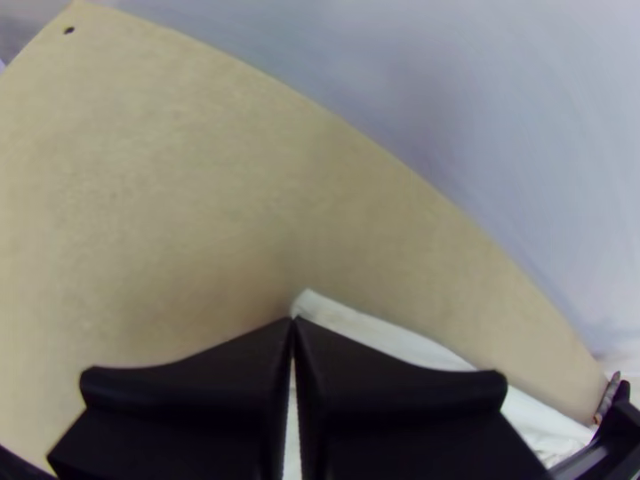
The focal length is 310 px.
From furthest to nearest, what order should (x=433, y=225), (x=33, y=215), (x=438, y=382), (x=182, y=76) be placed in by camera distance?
(x=433, y=225) > (x=182, y=76) > (x=33, y=215) > (x=438, y=382)

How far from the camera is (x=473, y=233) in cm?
19.6

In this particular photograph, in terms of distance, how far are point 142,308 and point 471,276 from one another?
19.2 centimetres

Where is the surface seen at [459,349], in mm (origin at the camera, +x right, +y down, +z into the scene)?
(91, 70, 175)

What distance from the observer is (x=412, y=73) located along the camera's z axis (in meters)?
0.197

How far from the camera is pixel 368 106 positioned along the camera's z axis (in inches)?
9.57

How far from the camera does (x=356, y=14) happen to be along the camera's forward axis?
16.6 centimetres

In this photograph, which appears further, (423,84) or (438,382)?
(423,84)

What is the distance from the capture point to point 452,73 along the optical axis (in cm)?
18.3

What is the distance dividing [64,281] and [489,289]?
25.1cm

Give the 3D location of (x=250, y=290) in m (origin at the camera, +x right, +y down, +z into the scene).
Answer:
(-0.030, 0.022, 0.128)

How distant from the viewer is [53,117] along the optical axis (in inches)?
3.84

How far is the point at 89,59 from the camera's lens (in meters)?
0.107

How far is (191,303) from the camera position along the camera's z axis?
0.116 meters

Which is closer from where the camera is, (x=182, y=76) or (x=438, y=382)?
(x=438, y=382)

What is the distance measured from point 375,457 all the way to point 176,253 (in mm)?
110

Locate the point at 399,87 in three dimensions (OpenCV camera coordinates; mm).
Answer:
(65, -120, 215)

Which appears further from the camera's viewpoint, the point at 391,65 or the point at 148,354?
the point at 391,65

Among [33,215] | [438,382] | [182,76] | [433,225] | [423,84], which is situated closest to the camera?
[438,382]

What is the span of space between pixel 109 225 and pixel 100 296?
0.099 ft

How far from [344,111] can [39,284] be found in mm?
259

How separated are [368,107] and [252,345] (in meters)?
0.229

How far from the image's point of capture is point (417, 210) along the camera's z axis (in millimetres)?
175
